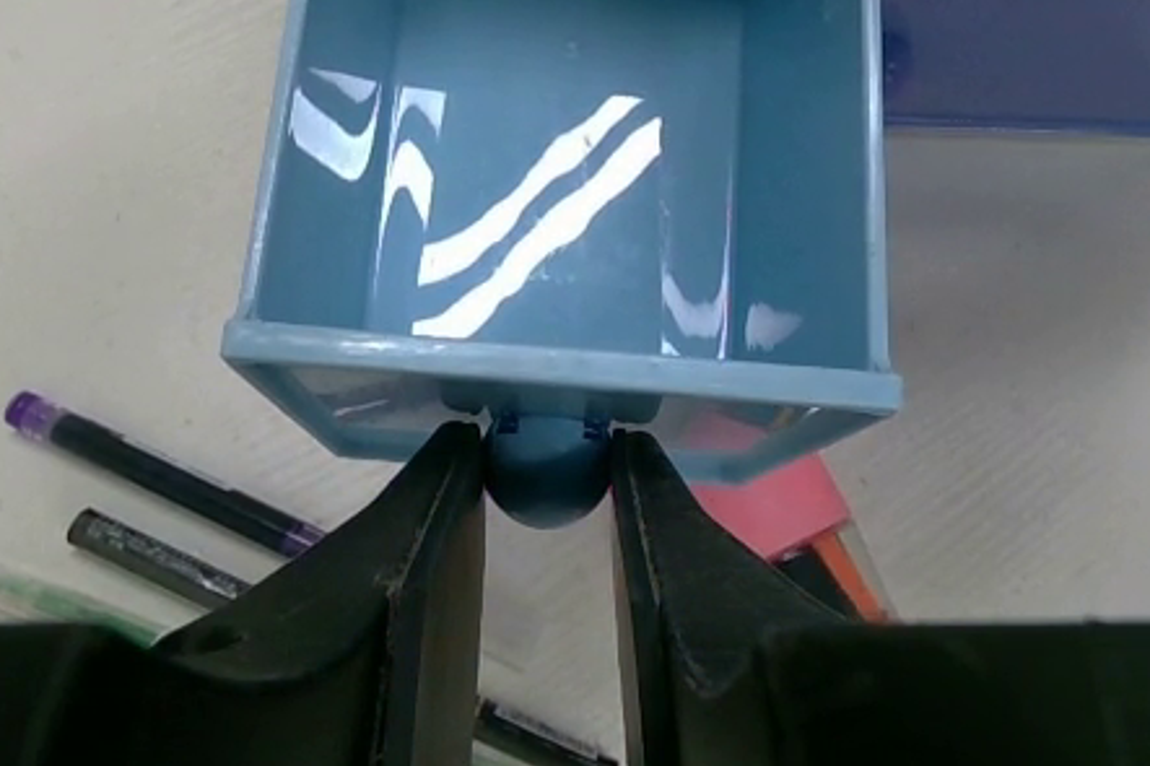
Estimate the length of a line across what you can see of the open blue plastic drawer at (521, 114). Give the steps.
Real span ≈ 7.5 cm
Endpoints: (271, 114), (881, 114)
Span in the image = 881 − 271 = 610 px
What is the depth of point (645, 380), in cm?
11.0
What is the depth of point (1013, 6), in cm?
25.3
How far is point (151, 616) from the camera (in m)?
0.240
